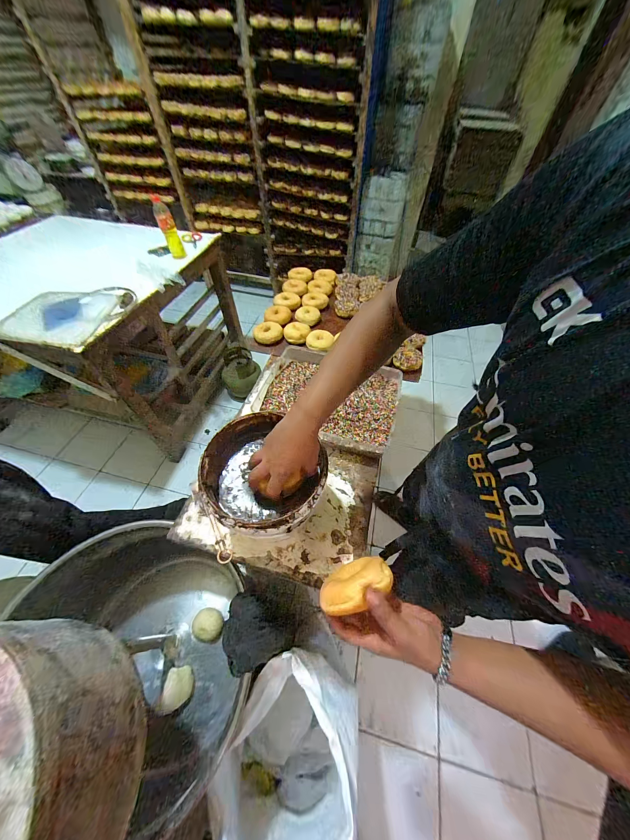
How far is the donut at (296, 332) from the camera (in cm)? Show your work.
Edge pixels: (283, 331), (310, 331)
Physical size ≈ 9.2 cm
Apparent size = 310 - 283 = 27 px
Focal length ≈ 270 px
Depth = focal length * physical size / apparent size = 270 * 9.2 / 27 = 92.0 cm
